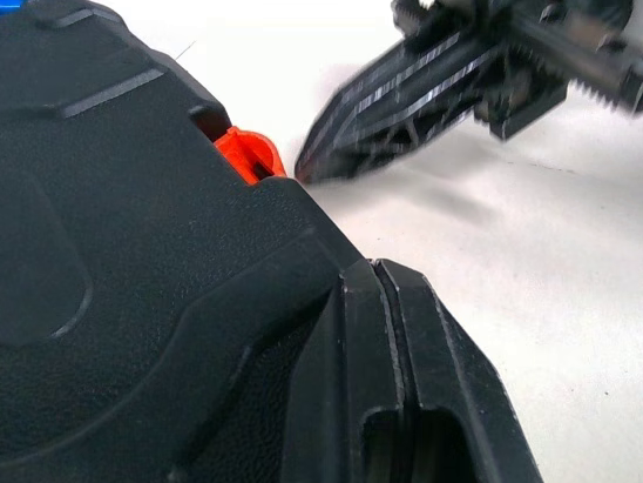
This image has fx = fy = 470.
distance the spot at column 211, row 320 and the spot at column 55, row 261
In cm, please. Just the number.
4.0
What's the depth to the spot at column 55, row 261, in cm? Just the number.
10.5
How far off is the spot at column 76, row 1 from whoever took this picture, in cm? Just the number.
16.1
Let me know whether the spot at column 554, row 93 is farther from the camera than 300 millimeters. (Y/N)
N
